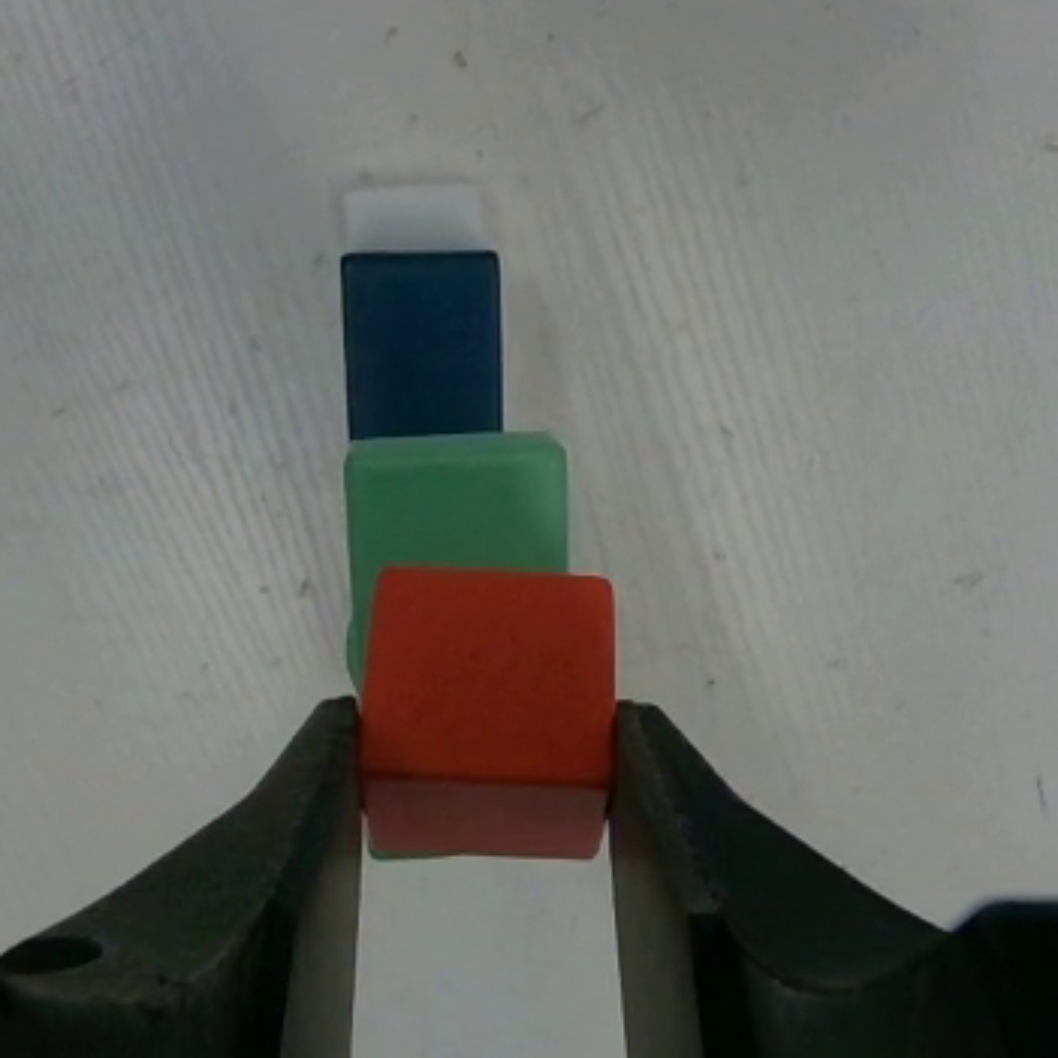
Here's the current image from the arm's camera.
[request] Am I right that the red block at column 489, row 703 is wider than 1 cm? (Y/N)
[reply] Y
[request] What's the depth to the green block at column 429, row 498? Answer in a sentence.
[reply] I'd say 15.3 cm.
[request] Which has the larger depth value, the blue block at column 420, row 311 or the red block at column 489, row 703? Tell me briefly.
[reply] the blue block
